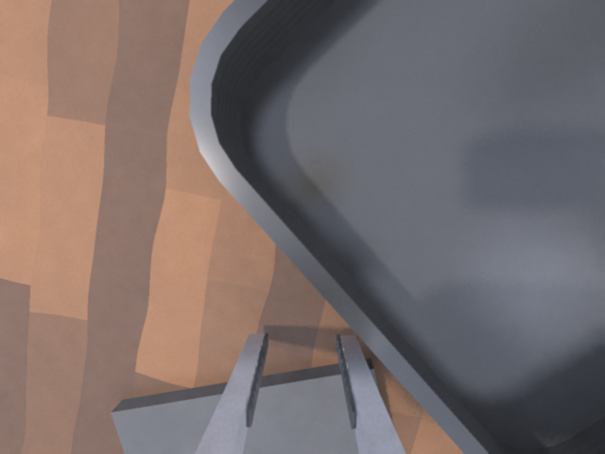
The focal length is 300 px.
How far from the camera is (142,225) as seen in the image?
120 millimetres

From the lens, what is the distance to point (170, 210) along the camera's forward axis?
11.8cm

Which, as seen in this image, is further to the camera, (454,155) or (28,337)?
(28,337)

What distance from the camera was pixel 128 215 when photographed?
119 mm

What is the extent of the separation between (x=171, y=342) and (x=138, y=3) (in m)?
0.130

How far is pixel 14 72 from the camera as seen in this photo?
113 millimetres

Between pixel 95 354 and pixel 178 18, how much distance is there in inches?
5.43

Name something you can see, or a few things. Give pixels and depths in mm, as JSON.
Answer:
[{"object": "tray", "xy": [433, 192], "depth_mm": 110}]

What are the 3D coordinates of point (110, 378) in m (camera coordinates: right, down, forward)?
(-0.083, 0.066, 0.131)

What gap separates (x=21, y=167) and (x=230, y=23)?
0.346ft

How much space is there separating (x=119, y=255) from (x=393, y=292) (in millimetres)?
110

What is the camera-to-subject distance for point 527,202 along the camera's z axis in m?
0.109

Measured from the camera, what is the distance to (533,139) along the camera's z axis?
0.346 ft

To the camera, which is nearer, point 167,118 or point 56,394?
point 167,118

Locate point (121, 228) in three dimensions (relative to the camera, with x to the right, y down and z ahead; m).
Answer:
(-0.072, 0.001, 0.120)

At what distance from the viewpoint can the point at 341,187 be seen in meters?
0.111

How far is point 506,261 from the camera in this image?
112 millimetres
